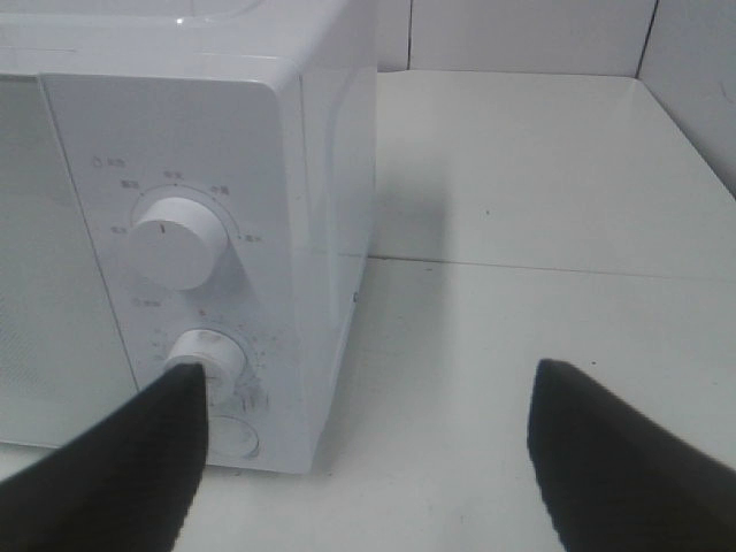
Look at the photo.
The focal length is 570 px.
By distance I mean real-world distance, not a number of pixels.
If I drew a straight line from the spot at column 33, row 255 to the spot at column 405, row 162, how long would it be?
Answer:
It comes to 0.519 meters.
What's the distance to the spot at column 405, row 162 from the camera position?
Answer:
The depth is 0.736 meters.
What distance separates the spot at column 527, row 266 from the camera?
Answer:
I'd say 0.552 meters.
